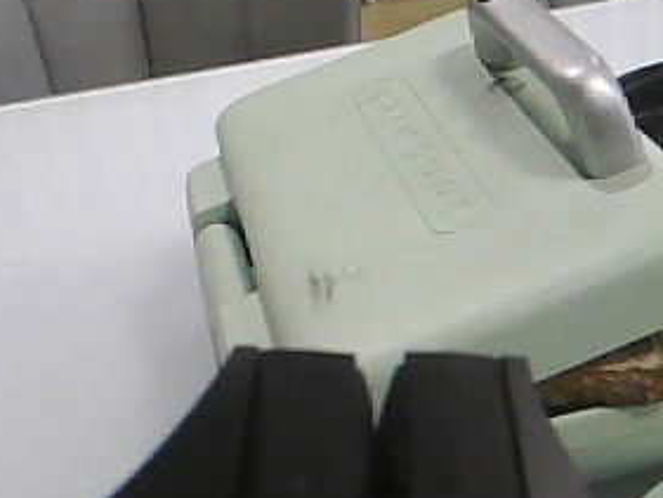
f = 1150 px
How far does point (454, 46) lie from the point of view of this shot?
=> 0.554 m
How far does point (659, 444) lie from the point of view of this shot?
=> 0.424 m
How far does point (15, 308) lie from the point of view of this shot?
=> 0.644 m
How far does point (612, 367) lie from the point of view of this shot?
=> 0.405 m
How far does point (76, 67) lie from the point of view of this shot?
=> 1.336 m
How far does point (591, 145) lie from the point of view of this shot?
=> 0.422 m
